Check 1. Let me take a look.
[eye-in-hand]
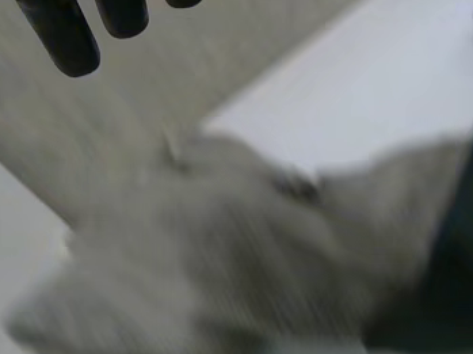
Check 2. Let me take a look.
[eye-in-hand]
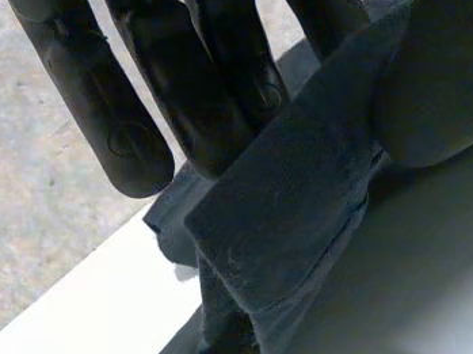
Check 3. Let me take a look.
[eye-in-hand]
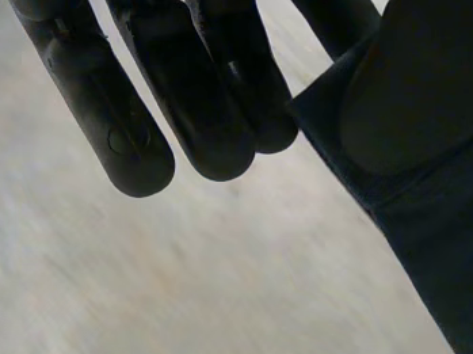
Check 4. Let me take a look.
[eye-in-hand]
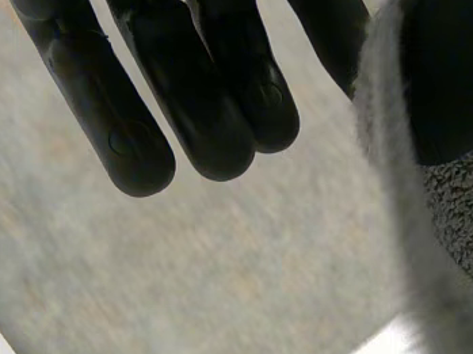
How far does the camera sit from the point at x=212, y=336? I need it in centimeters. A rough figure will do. 65 cm
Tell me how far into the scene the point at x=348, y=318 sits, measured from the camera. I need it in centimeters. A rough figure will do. 66 cm
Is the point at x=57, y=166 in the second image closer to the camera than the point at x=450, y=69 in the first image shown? Nope
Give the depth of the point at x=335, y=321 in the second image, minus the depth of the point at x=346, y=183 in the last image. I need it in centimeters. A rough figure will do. -39 cm
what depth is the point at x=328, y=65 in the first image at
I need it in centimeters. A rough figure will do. 53 cm
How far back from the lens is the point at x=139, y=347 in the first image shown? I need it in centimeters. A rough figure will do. 25 cm
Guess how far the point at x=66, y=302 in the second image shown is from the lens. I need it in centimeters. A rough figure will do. 59 cm
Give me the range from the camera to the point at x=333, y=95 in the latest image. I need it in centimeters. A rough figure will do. 67 cm
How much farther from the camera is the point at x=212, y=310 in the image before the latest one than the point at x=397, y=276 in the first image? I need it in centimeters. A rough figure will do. 37 cm
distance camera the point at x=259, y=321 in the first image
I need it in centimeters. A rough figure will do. 24 cm
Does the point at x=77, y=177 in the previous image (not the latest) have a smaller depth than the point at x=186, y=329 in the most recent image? Nope
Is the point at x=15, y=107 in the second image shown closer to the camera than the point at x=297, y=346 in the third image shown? Nope
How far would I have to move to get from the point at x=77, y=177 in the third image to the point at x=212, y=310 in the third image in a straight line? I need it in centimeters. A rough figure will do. 30 cm
